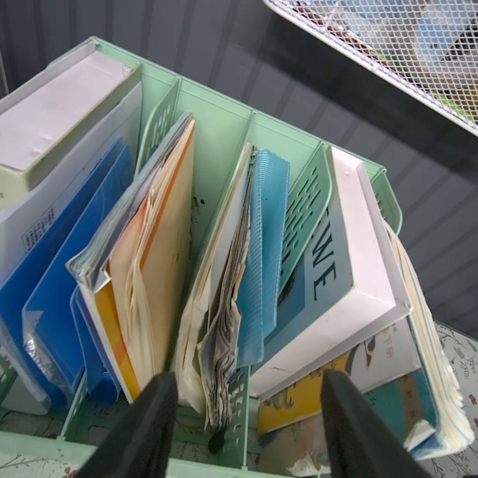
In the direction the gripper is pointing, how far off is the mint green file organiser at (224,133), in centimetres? Approx. 25.7 centimetres
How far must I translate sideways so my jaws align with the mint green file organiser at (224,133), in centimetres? 2.2 centimetres to the left
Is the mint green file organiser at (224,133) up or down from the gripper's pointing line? Up
